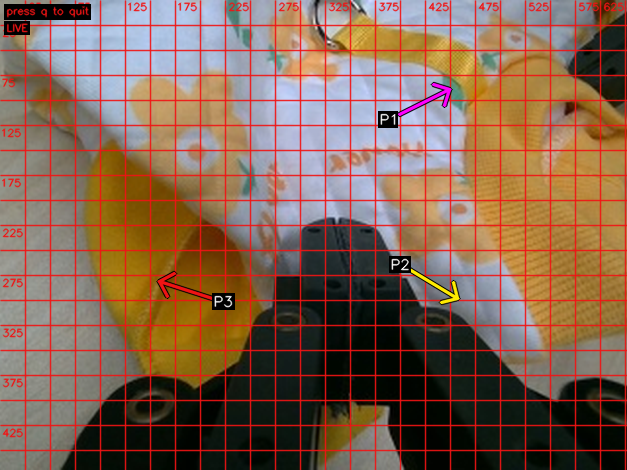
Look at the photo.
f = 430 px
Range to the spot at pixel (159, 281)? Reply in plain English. Its depth is about 92 mm.
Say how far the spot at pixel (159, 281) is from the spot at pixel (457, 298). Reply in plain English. About 66 mm.
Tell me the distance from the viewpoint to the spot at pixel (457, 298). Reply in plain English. Roughly 97 mm from the viewpoint.
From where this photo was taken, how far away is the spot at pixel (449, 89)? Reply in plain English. It's about 133 mm away.
